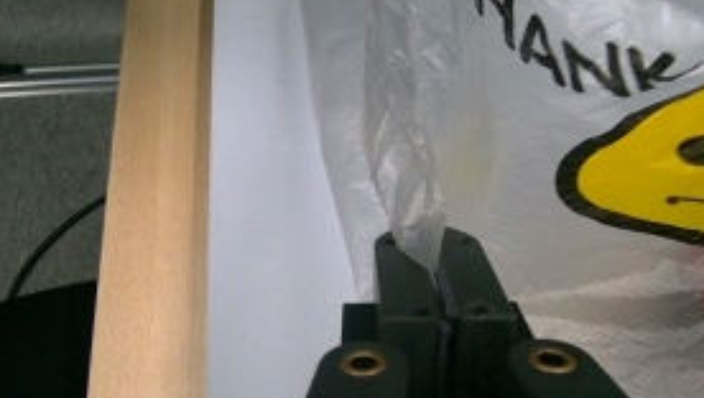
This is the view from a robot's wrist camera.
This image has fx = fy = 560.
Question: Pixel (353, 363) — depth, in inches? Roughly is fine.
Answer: 3 inches.

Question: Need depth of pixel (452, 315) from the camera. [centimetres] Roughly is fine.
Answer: 8 centimetres.

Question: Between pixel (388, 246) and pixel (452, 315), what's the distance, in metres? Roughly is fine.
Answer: 0.03 metres.

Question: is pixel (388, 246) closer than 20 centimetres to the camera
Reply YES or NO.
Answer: YES.

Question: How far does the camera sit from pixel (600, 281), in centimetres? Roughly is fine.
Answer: 21 centimetres.

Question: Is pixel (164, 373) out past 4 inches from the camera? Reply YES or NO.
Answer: YES.

